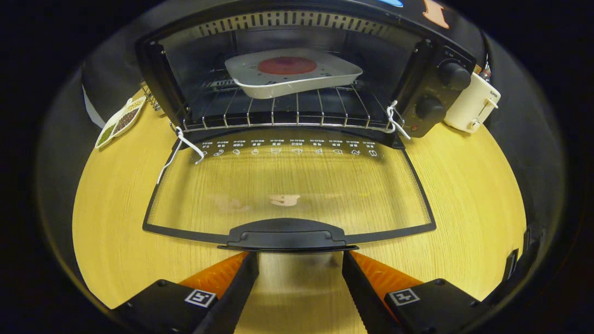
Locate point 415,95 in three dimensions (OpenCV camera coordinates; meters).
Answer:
(0.122, -0.090, 0.139)

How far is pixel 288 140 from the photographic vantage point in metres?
0.217

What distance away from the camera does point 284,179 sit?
17.6 cm

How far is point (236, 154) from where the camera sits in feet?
0.656

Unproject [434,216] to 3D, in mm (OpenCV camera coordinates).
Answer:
(161, 62, 150)

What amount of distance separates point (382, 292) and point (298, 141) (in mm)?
196

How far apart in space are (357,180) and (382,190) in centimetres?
3.1

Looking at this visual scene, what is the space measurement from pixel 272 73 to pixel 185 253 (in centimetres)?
24.3

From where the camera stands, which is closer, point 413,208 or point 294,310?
point 294,310

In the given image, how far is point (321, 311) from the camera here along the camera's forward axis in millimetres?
96

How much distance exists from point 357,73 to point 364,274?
24.3 cm

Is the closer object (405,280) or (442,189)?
(405,280)

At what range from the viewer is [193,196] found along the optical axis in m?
0.160

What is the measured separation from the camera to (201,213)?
14.7 centimetres

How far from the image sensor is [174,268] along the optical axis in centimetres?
10.9

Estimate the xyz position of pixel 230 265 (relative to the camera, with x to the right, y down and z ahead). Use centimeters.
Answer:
(-5.0, 8.2, 10.4)

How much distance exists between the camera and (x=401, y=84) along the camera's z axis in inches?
5.45

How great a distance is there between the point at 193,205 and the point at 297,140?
14.6 cm

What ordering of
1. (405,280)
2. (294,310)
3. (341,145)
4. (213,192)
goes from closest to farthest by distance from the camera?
(405,280)
(294,310)
(213,192)
(341,145)

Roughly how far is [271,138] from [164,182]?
153 mm

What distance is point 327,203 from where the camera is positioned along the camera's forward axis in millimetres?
158

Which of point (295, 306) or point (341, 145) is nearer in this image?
point (295, 306)

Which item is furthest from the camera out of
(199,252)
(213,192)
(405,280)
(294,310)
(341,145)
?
(341,145)
